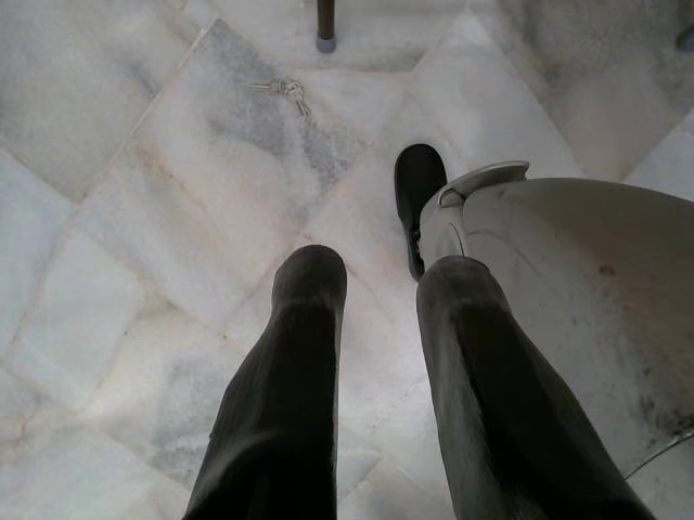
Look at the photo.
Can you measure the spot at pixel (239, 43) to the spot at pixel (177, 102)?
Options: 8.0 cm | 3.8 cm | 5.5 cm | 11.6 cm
11.6 cm
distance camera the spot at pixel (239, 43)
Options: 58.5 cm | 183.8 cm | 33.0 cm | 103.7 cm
58.5 cm
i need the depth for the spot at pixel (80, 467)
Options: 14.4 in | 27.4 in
27.4 in
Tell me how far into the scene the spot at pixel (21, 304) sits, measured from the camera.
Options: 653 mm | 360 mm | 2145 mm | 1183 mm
653 mm
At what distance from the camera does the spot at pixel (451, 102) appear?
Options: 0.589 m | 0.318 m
0.589 m
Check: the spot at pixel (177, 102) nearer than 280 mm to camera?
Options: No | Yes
No
